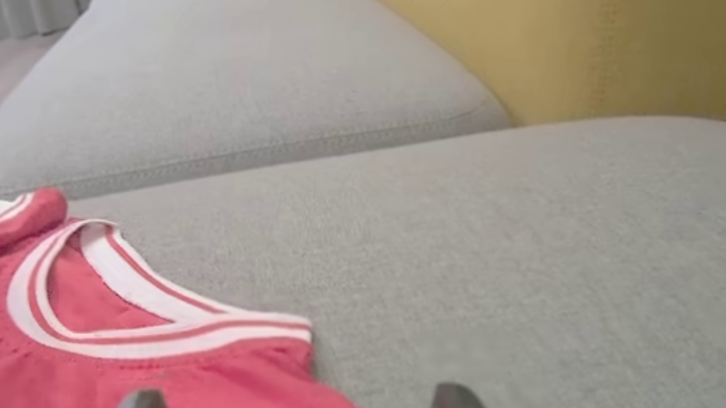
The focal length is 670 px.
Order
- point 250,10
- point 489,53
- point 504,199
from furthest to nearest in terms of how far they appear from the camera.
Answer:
point 250,10 → point 489,53 → point 504,199

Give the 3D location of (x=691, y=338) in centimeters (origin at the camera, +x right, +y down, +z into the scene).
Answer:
(11.6, 4.8, 24.2)

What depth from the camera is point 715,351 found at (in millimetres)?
235

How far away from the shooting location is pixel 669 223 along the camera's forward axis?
0.322 metres

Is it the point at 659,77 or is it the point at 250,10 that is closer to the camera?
the point at 659,77

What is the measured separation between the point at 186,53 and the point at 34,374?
612 mm

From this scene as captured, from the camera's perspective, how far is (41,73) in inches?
34.74

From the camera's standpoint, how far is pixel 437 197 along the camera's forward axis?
358 mm

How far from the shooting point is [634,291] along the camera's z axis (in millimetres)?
269

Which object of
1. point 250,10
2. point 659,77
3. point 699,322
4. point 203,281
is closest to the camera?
point 699,322

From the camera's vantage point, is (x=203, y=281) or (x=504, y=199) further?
(x=504, y=199)

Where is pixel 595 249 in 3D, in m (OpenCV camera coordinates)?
(0.099, 0.021, 0.299)

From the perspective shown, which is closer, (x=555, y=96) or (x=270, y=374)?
(x=270, y=374)

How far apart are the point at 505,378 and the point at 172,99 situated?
0.517 m

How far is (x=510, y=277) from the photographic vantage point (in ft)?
0.919

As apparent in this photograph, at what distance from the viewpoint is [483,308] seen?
260mm

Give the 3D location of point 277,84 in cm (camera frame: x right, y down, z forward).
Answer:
(-8.3, -11.1, 67.0)

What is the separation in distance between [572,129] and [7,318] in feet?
1.183

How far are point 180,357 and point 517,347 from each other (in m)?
0.120

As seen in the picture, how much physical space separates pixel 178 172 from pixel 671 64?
0.412 meters

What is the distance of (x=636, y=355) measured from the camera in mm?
233

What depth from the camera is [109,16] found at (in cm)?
117.2

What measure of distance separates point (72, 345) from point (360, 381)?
0.363ft
